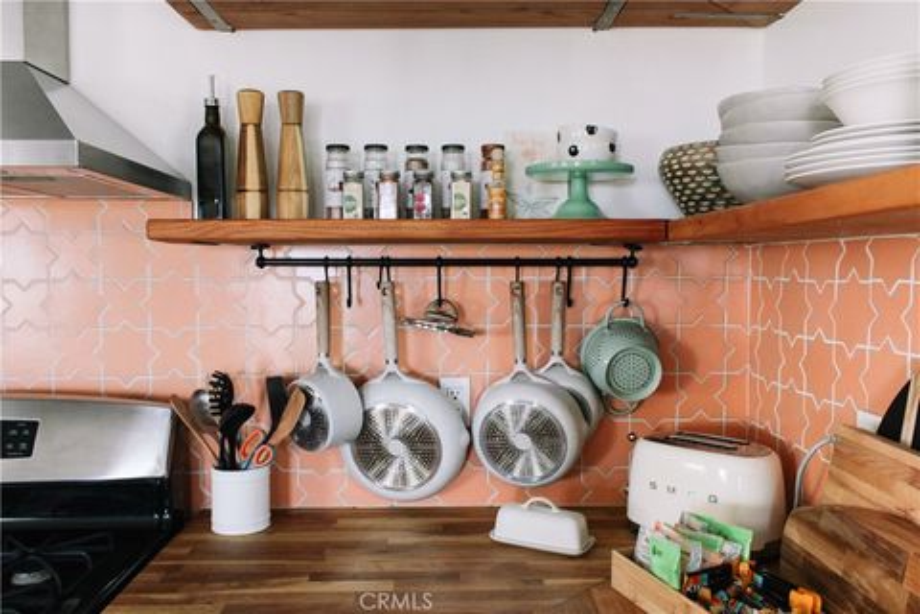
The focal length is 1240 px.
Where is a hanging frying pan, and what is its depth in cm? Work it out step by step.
Position in the image: (405, 428)
Opposite edges: (386, 283), (414, 499)
Size in pixels = sqrt((414 - 386)^2 + (499 - 283)^2) = 218 px
True size: about 46.0 cm
Distance from the camera = focal length * true size / size in pixels = 1240 * 46.0 / 218 = 261.7 cm
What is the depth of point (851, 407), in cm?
226.8
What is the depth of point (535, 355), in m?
2.700
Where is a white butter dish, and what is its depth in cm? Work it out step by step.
Position in the image: (543, 528)
Opposite edges: (495, 519), (593, 538)
Size in pixels = sqrt((593 - 495)^2 + (538 - 519)^2) = 100 px
True size: about 19.5 cm
Distance from the camera = focal length * true size / size in pixels = 1240 * 19.5 / 100 = 241.8 cm
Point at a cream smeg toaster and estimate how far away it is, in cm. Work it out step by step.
Position in the image: (708, 482)
Opposite edges: (629, 469), (784, 495)
Size in pixels = sqrt((784 - 629)^2 + (495 - 469)^2) = 157 px
True size: about 29.6 cm
Distance from the camera = focal length * true size / size in pixels = 1240 * 29.6 / 157 = 233.8 cm
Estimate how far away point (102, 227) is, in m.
2.666
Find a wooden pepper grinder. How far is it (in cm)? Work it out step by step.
Position in the image: (292, 160)
Opposite edges: (290, 91), (294, 217)
Size in pixels = sqrt((294 - 290)^2 + (217 - 91)^2) = 126 px
True size: about 26.1 cm
Distance from the camera = focal length * true size / size in pixels = 1240 * 26.1 / 126 = 256.9 cm
